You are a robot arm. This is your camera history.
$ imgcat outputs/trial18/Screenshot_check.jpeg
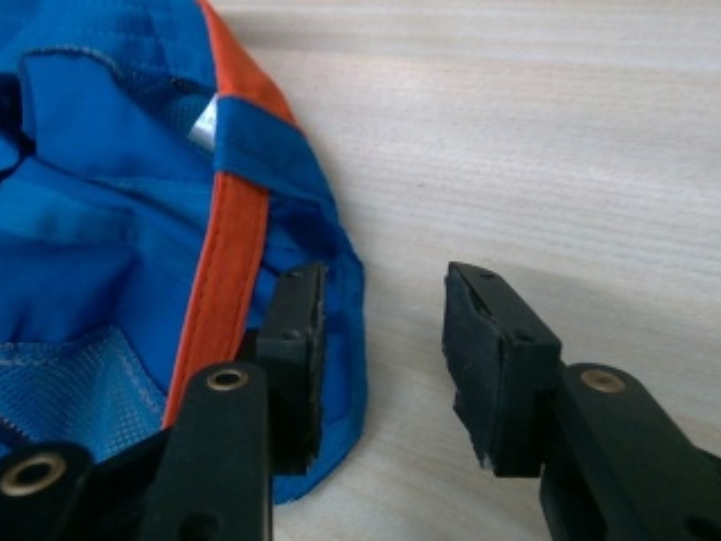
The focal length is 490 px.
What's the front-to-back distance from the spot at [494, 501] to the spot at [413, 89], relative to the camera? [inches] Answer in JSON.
{"result_in": 1.3}
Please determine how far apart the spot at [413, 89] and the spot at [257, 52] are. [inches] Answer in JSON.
{"result_in": 2.5}
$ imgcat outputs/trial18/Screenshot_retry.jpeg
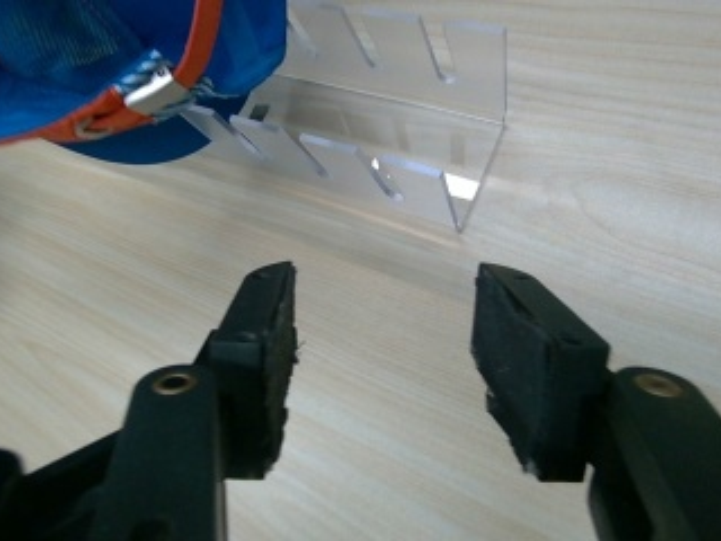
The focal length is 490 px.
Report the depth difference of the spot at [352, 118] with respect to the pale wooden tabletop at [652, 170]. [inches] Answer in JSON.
{"result_in": 2.0}
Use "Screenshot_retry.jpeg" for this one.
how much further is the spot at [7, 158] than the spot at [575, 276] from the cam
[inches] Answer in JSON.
{"result_in": 5.7}
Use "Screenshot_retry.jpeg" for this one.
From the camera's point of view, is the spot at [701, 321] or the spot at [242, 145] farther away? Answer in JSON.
{"result": "spot at [242, 145]"}
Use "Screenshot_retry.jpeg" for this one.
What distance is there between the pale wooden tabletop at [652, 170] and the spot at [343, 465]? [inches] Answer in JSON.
{"result_in": 7.8}
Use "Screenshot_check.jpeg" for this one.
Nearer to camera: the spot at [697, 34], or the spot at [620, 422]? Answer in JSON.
{"result": "spot at [620, 422]"}
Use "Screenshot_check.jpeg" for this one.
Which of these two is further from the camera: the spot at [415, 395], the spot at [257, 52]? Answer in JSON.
{"result": "spot at [257, 52]"}
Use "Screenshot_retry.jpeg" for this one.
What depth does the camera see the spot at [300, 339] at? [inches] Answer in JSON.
{"result_in": 10.1}
